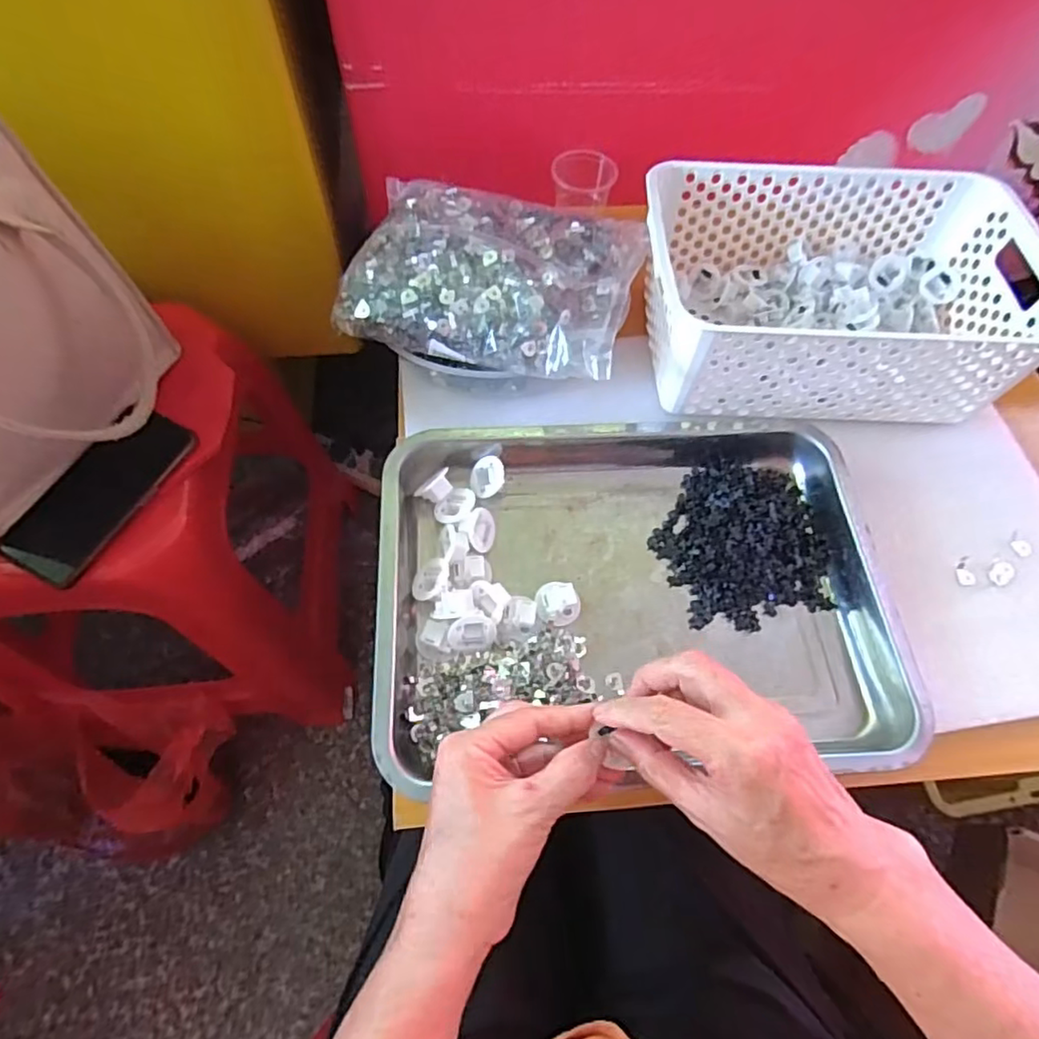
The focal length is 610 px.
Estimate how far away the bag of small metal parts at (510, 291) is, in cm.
52.6
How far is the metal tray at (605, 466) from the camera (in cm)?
46.4
